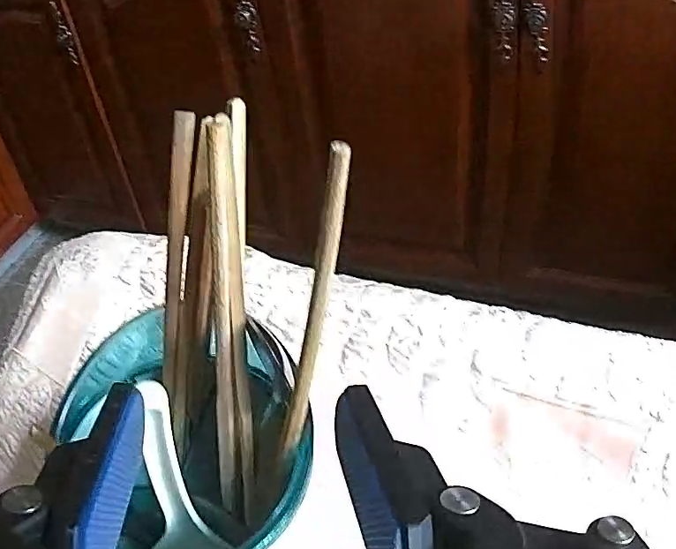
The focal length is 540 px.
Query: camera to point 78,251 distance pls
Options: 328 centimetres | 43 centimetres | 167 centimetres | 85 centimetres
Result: 43 centimetres
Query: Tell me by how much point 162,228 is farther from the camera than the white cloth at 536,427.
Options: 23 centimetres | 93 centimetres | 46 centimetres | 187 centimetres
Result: 93 centimetres
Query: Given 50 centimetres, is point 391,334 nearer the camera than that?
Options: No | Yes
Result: Yes
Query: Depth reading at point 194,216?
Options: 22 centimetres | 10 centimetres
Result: 22 centimetres
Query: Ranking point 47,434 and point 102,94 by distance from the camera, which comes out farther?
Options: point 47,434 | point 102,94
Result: point 102,94
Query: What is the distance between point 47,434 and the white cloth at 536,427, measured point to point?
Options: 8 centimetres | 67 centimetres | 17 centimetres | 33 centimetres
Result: 33 centimetres
